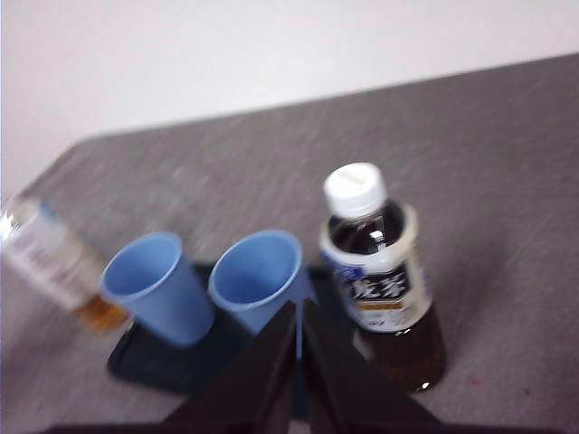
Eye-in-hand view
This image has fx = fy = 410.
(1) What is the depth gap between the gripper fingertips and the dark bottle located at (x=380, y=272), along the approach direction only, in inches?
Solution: 3.9 in
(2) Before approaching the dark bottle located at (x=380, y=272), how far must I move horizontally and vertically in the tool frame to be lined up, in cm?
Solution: right 4.7 cm, then down 4.1 cm
